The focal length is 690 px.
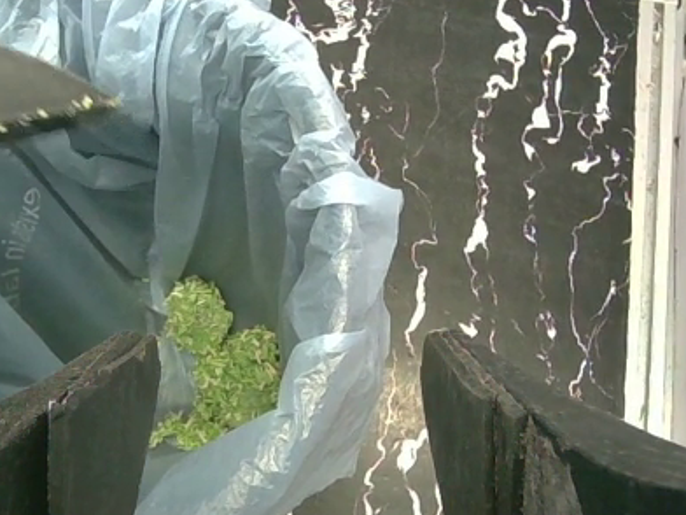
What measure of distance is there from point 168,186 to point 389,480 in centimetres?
25.1

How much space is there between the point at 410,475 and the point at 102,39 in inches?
13.04

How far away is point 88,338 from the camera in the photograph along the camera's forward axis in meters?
0.413

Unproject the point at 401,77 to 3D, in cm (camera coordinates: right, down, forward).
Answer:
(4.5, -14.0, 54.1)

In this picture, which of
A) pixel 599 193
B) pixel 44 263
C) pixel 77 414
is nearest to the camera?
pixel 77 414

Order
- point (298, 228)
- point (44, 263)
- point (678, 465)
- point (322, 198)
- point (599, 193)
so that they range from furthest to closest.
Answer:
point (599, 193)
point (44, 263)
point (298, 228)
point (322, 198)
point (678, 465)

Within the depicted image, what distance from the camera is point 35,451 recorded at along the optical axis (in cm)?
8.9

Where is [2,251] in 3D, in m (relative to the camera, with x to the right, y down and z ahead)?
(-0.167, -0.003, 0.328)

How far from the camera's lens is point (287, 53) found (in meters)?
0.225

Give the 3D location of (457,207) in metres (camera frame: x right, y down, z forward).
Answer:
(0.083, -0.037, 0.511)

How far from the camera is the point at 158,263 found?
1.340 feet

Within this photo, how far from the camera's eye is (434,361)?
0.118 m

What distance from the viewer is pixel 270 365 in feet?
1.387

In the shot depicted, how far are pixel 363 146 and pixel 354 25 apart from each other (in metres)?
0.107

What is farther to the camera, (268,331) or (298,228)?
(268,331)

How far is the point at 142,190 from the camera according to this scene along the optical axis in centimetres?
36.1

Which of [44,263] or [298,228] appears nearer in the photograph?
[298,228]

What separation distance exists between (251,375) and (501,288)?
0.190 metres

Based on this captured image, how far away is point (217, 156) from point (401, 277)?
0.229m

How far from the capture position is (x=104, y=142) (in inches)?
11.68

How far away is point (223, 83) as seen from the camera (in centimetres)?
25.1

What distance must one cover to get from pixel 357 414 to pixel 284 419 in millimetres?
37
